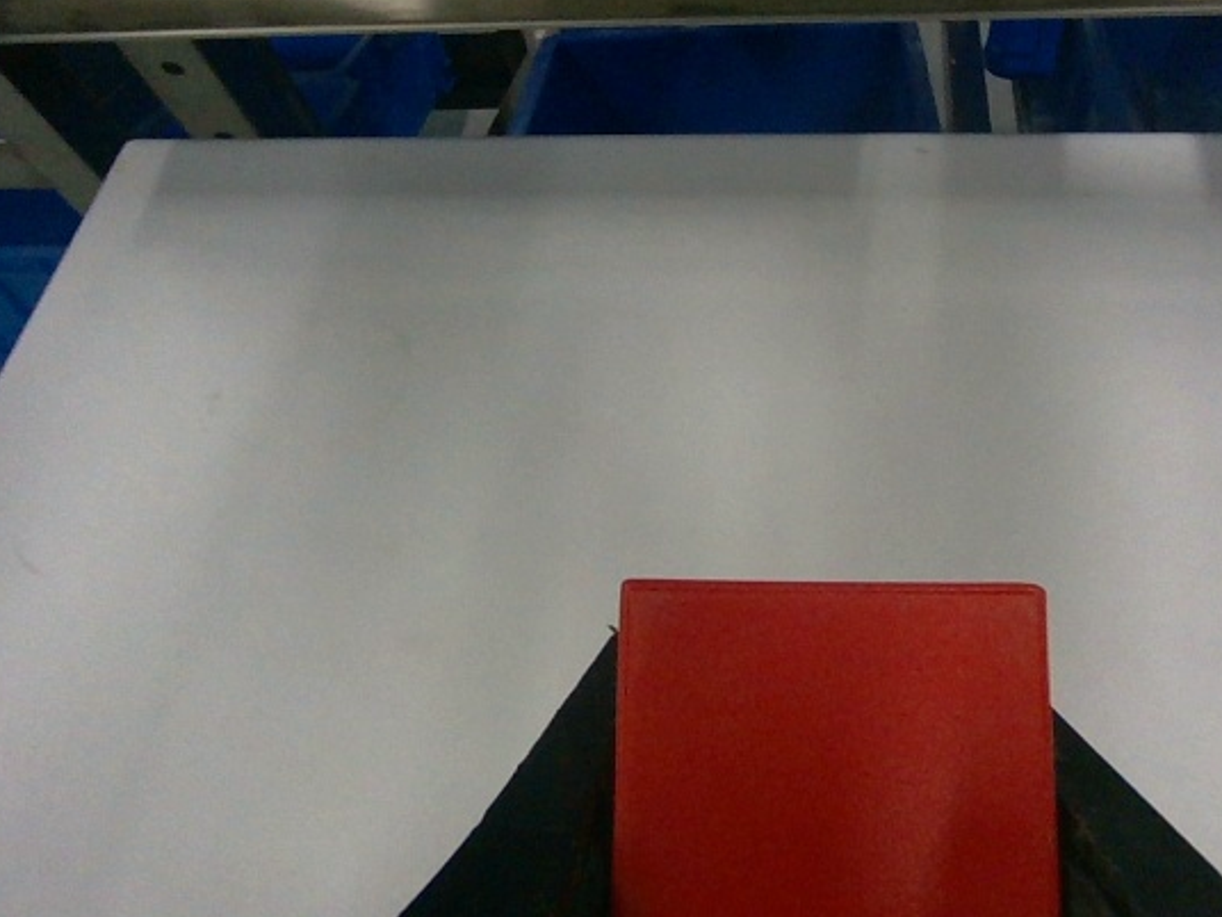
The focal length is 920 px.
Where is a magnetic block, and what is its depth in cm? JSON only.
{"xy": [831, 778], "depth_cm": 7.1}
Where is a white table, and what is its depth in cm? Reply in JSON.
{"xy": [427, 471], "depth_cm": 32.4}
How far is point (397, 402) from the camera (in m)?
0.339
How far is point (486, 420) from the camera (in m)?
0.332
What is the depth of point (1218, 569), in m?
0.284
